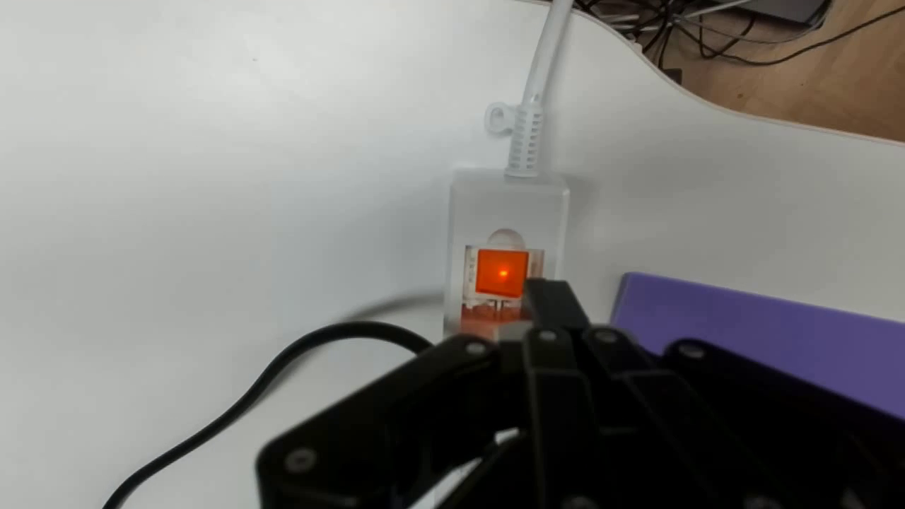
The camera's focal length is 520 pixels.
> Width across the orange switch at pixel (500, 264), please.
roughly 2.1 cm
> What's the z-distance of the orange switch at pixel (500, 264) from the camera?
roughly 21.9 cm
